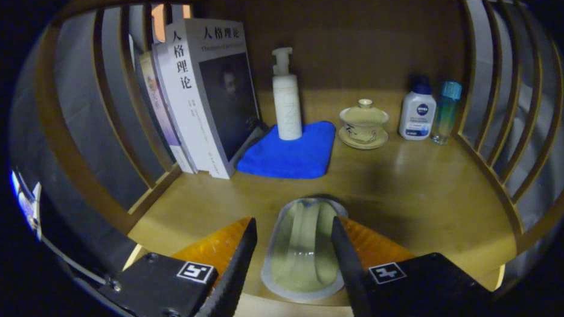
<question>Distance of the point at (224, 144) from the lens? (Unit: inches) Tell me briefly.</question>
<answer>Depth: 10.6 inches.</answer>
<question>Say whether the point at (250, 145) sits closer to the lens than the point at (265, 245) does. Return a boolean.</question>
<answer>False</answer>
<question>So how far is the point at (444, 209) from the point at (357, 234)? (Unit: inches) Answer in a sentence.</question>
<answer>It's about 5.5 inches.</answer>
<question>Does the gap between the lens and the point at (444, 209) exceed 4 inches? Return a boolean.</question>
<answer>True</answer>
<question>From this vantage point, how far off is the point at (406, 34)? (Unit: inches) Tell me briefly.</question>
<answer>7.7 inches, roughly.</answer>
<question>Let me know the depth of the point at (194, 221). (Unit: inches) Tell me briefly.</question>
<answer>Close to 8.3 inches.</answer>
